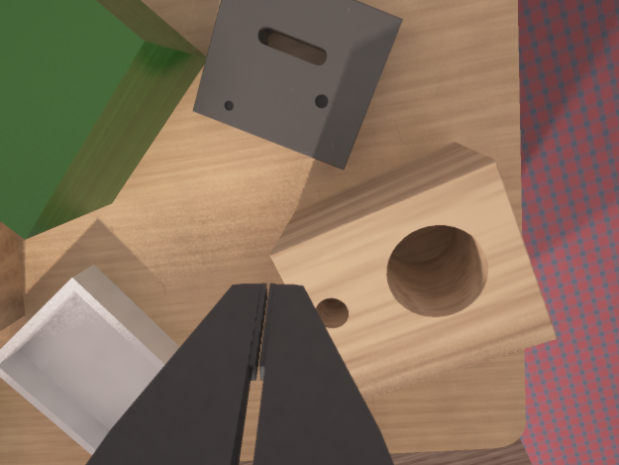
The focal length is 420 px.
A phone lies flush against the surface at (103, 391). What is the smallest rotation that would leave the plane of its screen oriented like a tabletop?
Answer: 0 deg
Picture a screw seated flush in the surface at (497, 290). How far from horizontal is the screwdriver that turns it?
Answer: 90 deg
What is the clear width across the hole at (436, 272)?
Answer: 1.4 inches
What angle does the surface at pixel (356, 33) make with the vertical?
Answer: 90 deg
